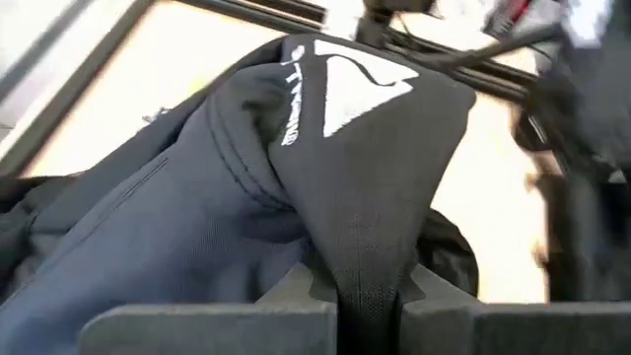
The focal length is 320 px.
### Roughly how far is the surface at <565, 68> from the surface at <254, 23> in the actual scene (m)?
My estimate is 0.479 m.

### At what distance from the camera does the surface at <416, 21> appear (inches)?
It's roughly 25.5 in from the lens.

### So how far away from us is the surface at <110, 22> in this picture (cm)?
Approximately 48.1 cm.

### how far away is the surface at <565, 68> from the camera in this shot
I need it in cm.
23.3 cm or so.

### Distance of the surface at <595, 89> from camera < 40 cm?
Yes.

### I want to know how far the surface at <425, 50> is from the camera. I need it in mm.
Roughly 594 mm.

